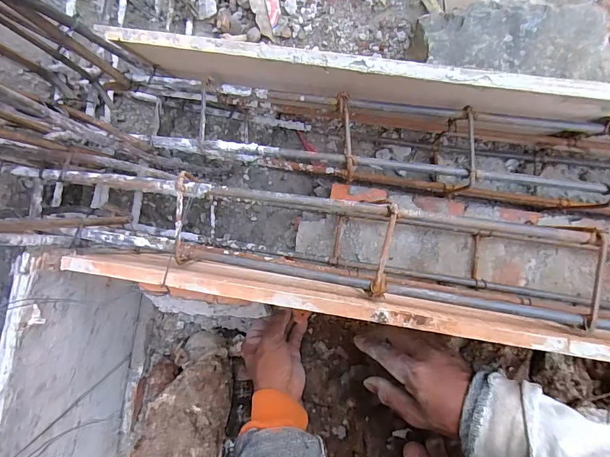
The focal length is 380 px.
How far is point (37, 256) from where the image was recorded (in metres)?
0.331

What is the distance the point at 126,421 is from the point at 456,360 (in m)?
0.482

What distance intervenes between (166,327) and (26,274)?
30.4cm

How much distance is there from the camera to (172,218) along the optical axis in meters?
0.616

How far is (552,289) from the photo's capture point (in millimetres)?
522

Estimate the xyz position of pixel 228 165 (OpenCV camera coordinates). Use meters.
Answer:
(-0.124, -0.103, 0.609)

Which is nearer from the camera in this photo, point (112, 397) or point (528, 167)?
point (112, 397)

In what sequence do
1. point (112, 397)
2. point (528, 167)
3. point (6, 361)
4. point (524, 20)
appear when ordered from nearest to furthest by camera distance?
point (6, 361), point (524, 20), point (112, 397), point (528, 167)

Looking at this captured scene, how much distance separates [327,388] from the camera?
0.535 metres

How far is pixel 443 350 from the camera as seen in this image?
1.312ft

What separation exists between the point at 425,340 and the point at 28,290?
1.247 ft

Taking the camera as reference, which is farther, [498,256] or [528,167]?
[528,167]

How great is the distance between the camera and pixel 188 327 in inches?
24.35

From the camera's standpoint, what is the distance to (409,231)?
54.5cm

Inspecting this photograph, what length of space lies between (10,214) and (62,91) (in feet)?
0.681

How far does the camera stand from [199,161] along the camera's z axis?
61.0cm

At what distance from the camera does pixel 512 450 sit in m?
0.343

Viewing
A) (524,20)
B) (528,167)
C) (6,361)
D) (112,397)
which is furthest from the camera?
(528,167)

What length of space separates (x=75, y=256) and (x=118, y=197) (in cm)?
29.4

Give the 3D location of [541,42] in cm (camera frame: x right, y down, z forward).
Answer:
(29.6, -23.4, 48.6)

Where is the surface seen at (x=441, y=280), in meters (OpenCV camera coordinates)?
(0.182, 0.069, 0.529)

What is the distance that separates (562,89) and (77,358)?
0.572 meters

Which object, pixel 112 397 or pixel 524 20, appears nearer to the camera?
pixel 524 20
